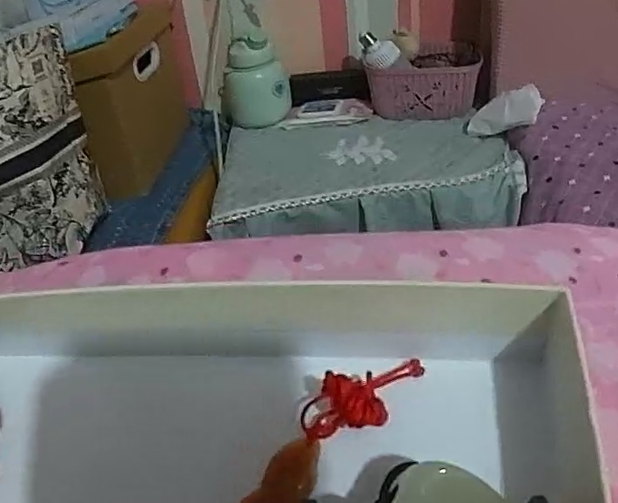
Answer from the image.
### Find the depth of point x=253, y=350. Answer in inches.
6.9 inches

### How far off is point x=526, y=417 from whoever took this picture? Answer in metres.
0.142 metres

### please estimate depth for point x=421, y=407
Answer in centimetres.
15.2 centimetres

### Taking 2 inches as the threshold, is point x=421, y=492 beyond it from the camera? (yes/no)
Yes

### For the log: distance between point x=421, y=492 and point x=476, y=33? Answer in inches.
37.6 inches

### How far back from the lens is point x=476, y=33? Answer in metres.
0.901 metres

